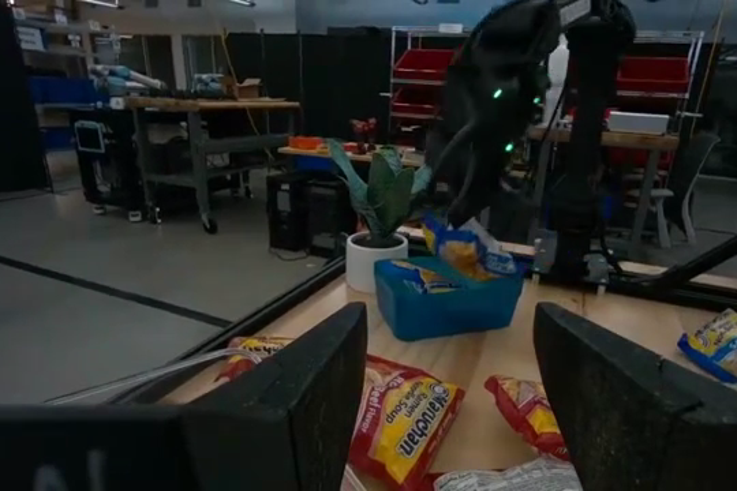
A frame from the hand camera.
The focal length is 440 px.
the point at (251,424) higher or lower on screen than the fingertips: lower
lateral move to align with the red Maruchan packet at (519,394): 8.1cm right
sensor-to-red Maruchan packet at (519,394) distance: 40.3cm
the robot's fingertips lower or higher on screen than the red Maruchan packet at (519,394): higher
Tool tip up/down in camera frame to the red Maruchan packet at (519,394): down
